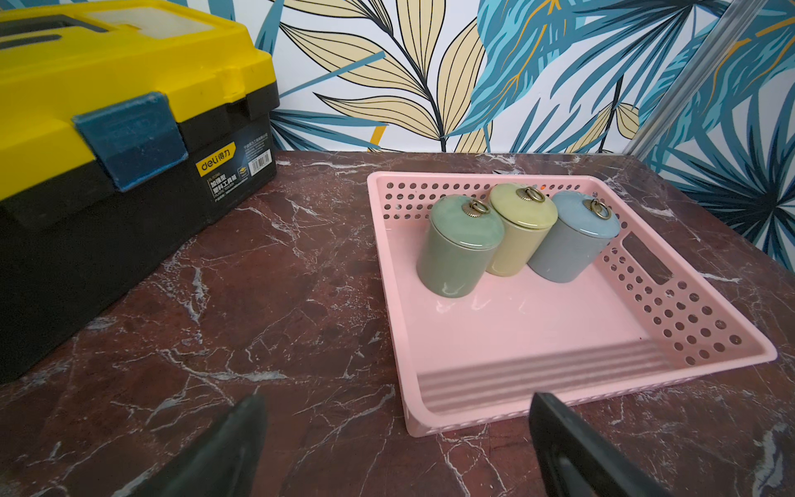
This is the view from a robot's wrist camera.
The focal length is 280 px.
**Question:** If the gripper sweeps from the far right of the camera view to the far left, does it pass the yellow-green canister near (526, 211) after or before passing its current position?
**Answer:** Before

**Question:** If only the right half of the picture were kept, would the yellow-green canister near (526, 211) be cropped out?
**Answer:** No

